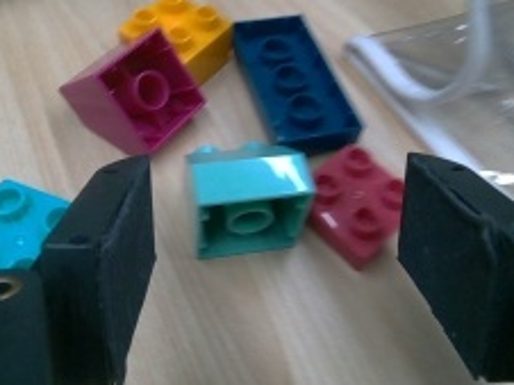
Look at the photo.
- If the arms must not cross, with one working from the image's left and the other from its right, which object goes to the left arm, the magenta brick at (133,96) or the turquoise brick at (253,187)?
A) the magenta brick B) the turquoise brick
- A
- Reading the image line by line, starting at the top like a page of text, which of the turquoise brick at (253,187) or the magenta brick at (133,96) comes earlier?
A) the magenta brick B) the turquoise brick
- A
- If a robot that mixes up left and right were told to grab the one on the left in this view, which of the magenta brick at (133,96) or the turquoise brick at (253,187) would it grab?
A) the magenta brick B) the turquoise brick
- B
